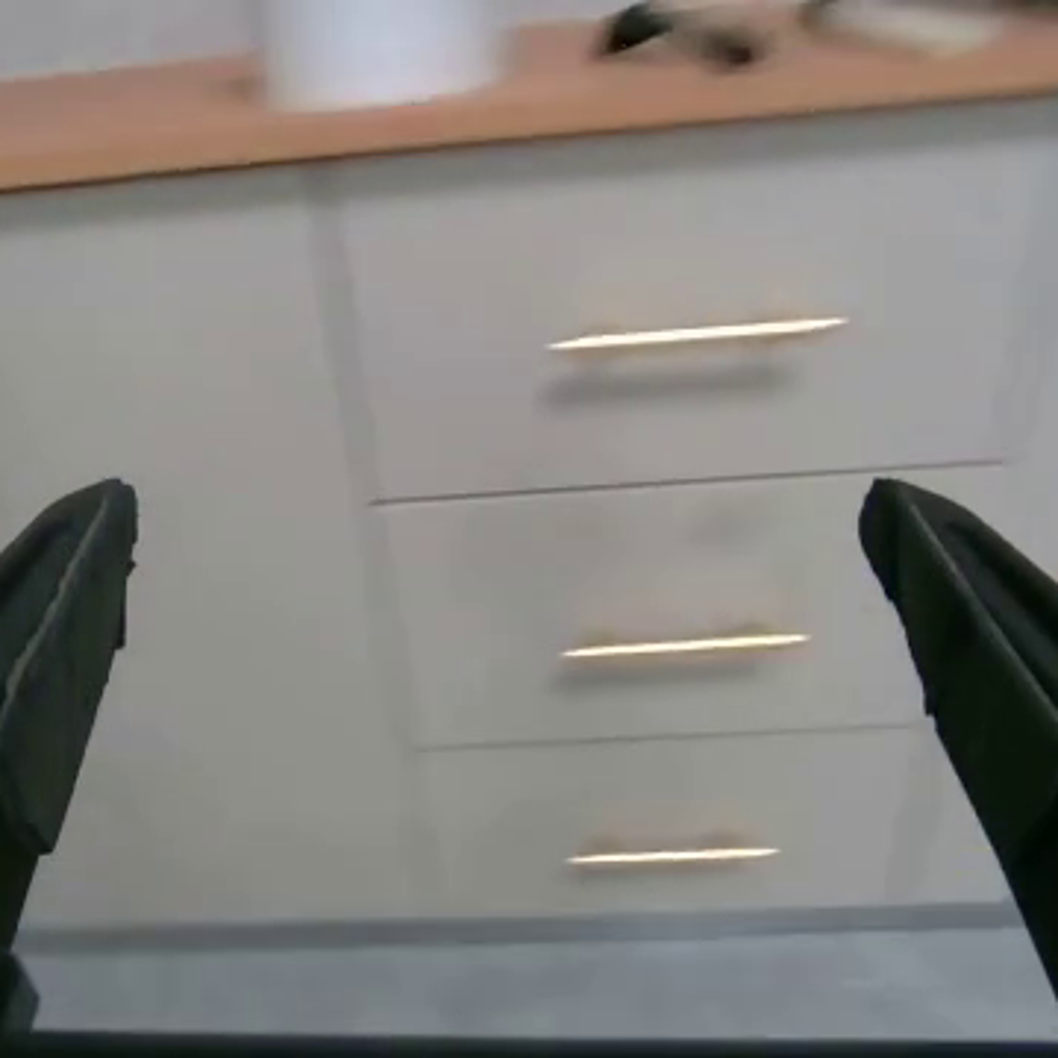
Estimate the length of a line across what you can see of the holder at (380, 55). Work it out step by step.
Actual size ≈ 13.4 cm
Edge pixels: (263, 55), (501, 55)
Size in pixels = 501 - 263 = 238 px
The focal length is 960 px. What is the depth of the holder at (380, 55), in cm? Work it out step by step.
Depth = focal length * actual size / size in pixels = 960 * 13.4 / 238 = 54.1 cm
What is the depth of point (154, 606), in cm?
70.2
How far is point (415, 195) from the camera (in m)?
0.53
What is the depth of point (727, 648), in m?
0.69
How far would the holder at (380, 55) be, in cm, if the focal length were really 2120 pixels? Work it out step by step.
Depth = focal length * actual size / size in pixels = 2120 * 13.4 / 238 = 119.4 cm
